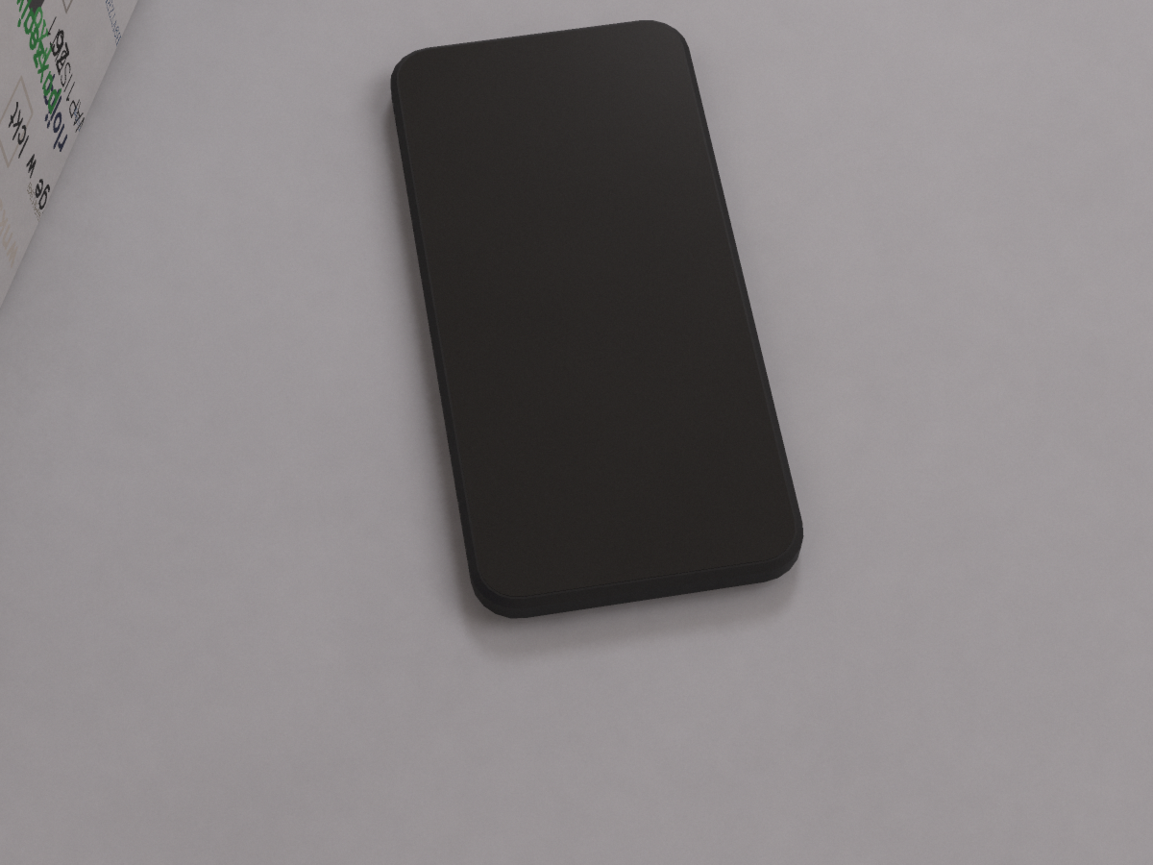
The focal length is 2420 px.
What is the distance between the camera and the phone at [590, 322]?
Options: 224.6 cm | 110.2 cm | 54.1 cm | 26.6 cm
54.1 cm
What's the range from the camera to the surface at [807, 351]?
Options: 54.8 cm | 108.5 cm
54.8 cm
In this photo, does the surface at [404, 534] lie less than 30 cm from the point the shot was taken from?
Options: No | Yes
No
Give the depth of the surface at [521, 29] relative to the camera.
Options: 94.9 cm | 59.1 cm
59.1 cm
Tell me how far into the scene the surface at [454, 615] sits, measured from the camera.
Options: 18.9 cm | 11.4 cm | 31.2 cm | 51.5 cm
51.5 cm
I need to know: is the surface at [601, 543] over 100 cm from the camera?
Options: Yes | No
No
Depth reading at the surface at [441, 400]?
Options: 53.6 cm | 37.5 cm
53.6 cm
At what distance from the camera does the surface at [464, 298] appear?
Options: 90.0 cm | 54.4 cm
54.4 cm
